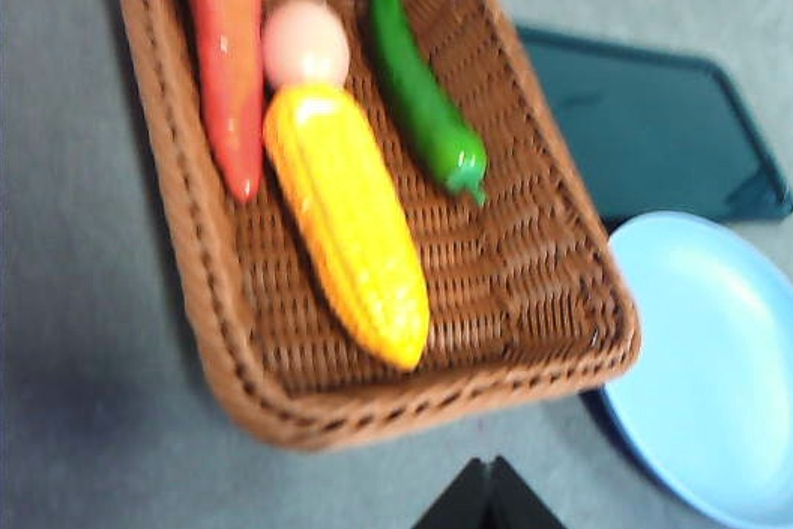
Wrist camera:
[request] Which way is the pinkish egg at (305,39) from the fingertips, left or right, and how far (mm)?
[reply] left: 89mm
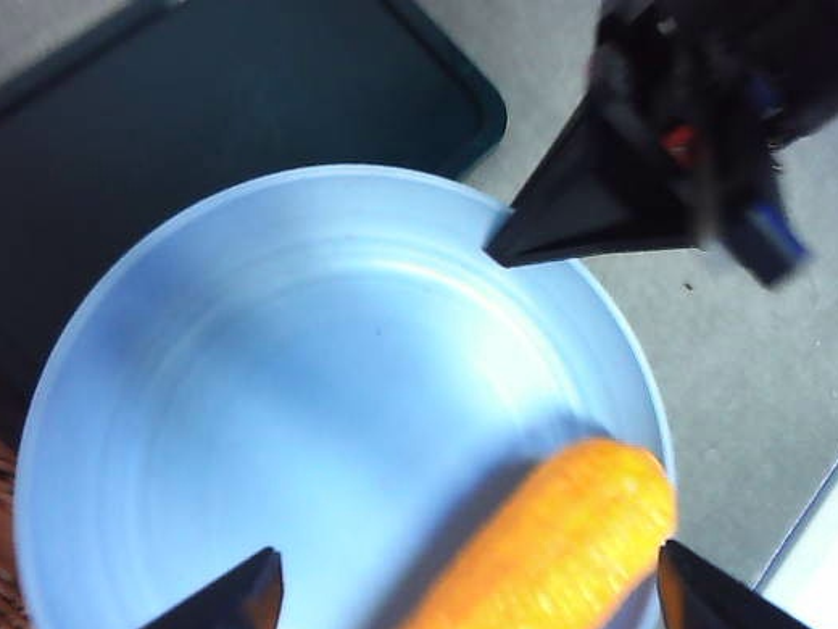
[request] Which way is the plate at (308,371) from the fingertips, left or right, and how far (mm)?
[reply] left: 56mm
